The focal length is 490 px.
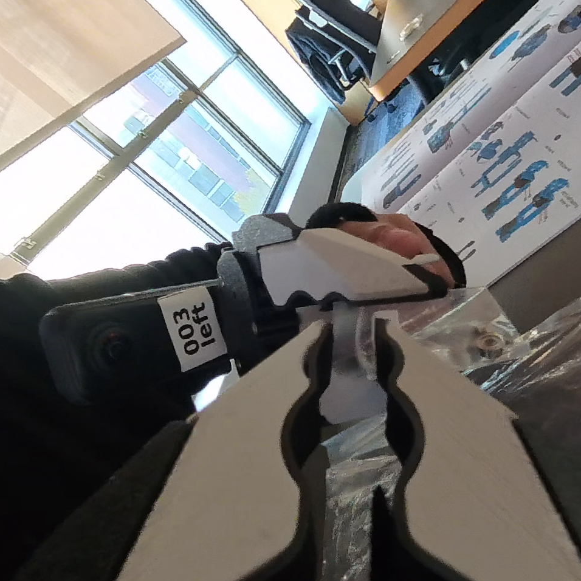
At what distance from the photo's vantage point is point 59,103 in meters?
2.525

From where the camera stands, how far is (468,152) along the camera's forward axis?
17.49 inches

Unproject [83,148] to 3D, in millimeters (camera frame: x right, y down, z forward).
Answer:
(-1019, -670, 2846)

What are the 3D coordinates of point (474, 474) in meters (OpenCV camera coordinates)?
(0.031, 0.031, 0.075)

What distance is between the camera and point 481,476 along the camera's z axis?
7.4 centimetres

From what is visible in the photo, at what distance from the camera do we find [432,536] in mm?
64

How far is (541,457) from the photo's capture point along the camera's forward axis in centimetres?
7.7

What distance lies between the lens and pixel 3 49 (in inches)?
98.03

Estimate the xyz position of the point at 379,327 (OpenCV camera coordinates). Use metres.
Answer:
(0.024, 0.011, 0.127)

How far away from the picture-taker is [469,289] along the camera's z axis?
15.7 cm

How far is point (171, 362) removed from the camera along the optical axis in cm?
24.8

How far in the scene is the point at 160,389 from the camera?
0.432 metres
